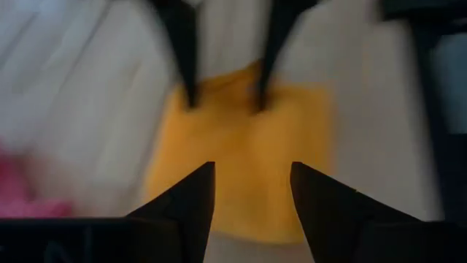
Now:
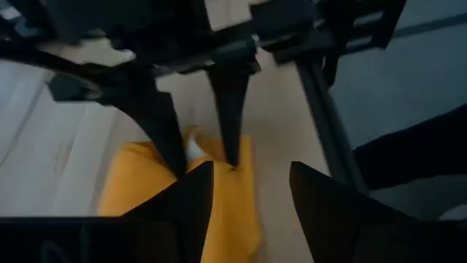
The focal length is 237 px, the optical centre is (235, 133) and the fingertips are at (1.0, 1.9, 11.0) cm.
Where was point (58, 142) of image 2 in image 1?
[125, 63]
